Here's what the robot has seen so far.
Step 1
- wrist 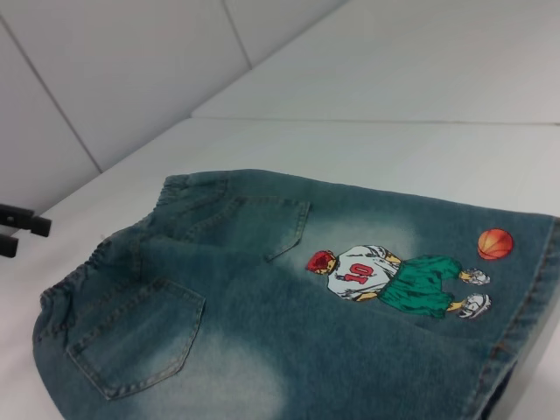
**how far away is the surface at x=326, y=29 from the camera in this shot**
About 115.9 centimetres

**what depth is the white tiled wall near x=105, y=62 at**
About 94.0 centimetres

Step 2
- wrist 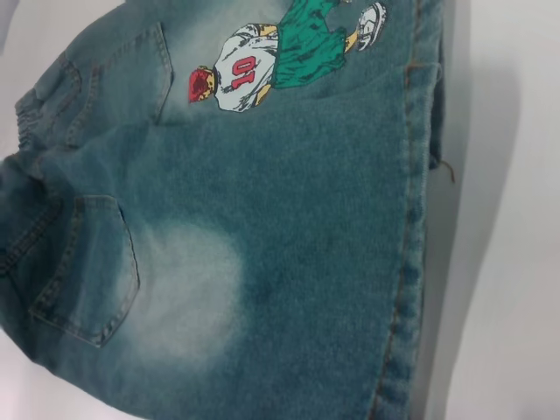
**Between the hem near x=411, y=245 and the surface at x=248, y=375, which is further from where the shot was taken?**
The surface at x=248, y=375

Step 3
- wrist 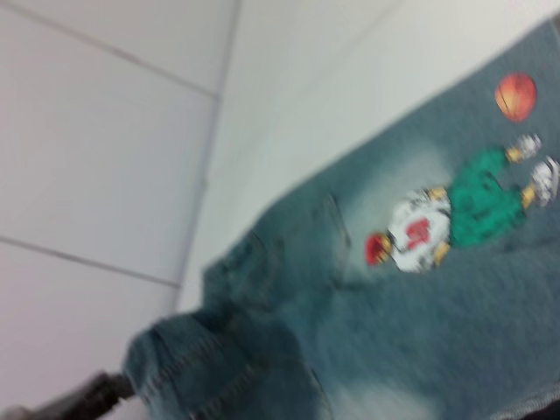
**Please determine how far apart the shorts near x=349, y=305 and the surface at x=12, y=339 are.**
About 66.0 centimetres

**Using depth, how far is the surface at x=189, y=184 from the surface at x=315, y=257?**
About 57.3 centimetres

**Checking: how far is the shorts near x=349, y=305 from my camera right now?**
About 39.4 centimetres

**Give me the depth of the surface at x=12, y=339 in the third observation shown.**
About 83.5 centimetres

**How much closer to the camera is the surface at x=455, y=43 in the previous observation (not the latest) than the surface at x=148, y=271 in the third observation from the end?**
31.9 centimetres

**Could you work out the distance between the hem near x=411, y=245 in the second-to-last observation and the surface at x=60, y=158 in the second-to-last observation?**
About 35.4 centimetres

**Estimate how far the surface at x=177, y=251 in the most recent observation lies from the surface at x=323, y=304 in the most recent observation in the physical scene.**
About 61.1 centimetres

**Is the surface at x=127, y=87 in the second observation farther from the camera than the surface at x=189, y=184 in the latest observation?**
No

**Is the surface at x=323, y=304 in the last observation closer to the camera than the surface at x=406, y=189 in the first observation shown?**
Yes

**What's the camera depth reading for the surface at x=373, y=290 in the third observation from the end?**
About 42.3 centimetres

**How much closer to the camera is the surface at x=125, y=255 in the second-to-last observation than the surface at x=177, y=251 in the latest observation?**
58.3 centimetres

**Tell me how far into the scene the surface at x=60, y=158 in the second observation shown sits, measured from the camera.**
About 47.0 centimetres

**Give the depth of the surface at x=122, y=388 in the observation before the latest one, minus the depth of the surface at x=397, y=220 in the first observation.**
-11.4 centimetres

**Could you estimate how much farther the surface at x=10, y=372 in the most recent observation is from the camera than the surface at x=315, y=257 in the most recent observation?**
About 33.2 centimetres

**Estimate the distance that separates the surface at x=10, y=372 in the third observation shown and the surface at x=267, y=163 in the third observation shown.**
About 51.9 centimetres

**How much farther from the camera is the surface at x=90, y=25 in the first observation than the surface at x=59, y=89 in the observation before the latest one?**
36.5 centimetres

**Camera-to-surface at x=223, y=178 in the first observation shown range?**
About 66.5 centimetres

